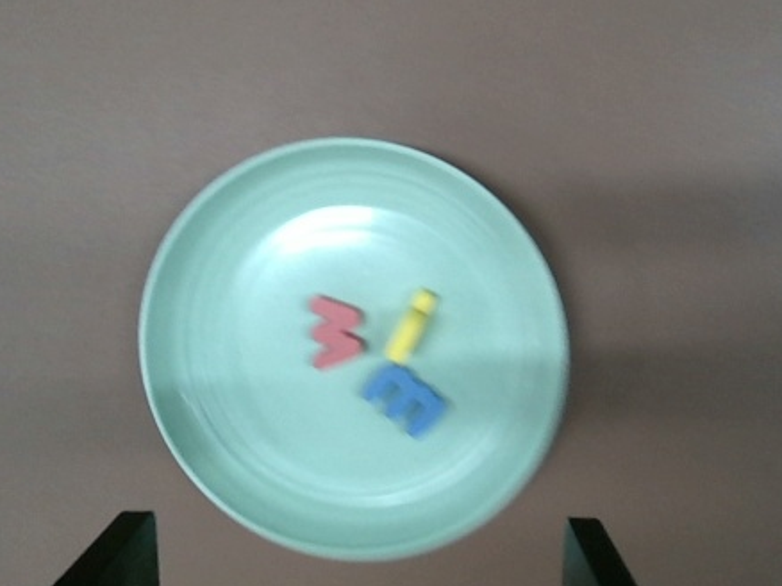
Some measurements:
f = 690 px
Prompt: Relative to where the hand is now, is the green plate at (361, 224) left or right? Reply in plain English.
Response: Going by the photo, left.

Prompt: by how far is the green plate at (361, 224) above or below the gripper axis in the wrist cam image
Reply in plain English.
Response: About 79 mm up.

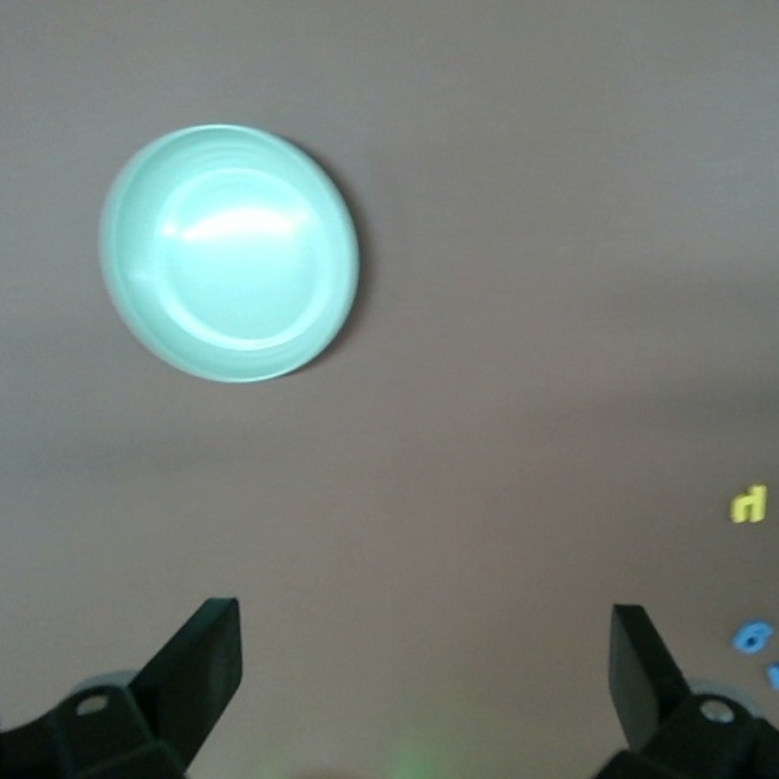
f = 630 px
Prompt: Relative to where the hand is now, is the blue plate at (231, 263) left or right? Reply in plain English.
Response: Going by the photo, left.

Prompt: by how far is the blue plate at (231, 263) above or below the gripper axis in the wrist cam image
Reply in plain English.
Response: About 140 mm up.

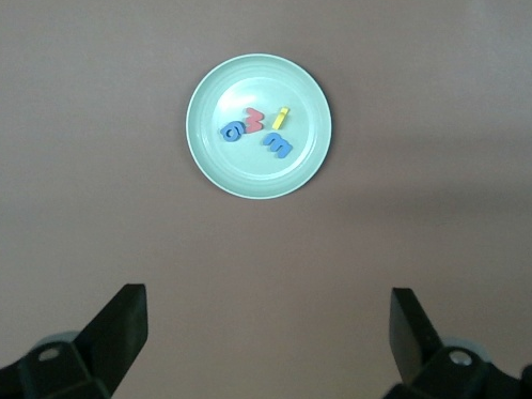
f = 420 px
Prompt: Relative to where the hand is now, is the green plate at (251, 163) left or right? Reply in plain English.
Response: Going by the photo, left.

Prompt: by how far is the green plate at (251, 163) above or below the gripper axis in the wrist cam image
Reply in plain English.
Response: About 7 mm up.

